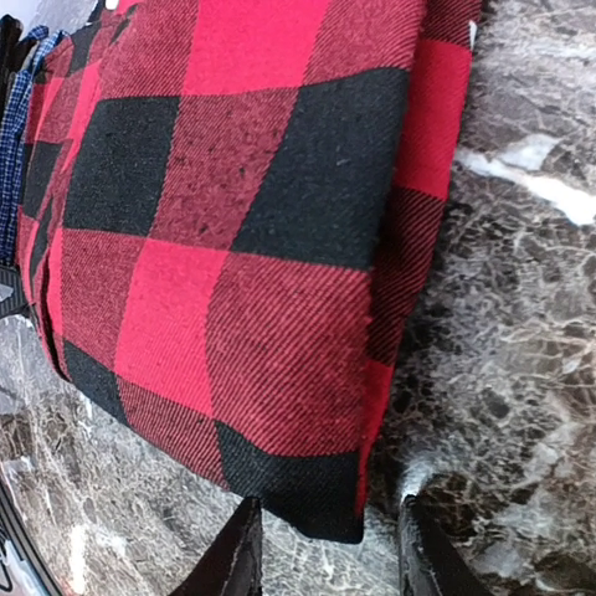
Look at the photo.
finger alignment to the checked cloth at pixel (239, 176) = Left 2.1 centimetres, up 7.2 centimetres.
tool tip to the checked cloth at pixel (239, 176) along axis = 3.4 centimetres.
